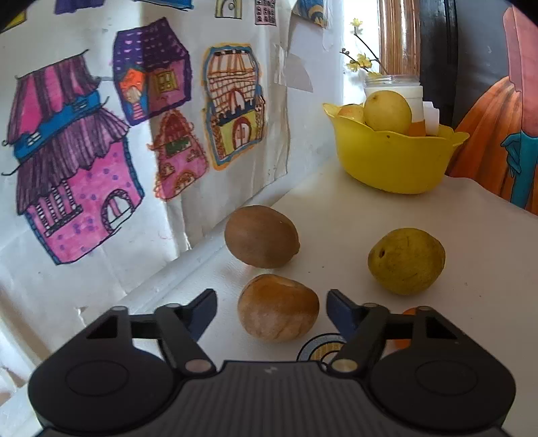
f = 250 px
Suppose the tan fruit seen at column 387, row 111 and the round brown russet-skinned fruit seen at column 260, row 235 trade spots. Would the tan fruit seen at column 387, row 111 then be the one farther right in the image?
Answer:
no
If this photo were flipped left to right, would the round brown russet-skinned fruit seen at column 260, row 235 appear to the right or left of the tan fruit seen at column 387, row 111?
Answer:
right
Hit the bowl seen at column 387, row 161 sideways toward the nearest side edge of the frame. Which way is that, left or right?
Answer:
right
